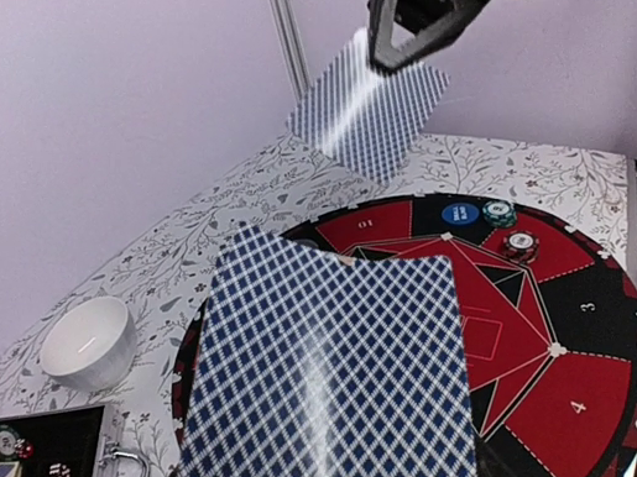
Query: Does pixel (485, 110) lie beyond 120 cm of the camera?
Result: No
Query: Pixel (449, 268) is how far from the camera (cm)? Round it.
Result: Estimated at 11 cm.
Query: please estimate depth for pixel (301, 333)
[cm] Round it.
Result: Roughly 9 cm from the viewpoint.
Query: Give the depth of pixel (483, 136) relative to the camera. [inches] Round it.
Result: The camera is 30 in from pixel (483, 136).
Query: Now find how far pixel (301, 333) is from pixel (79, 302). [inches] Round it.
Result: About 24 in apart.
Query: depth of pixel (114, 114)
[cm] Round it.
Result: It's about 61 cm away.
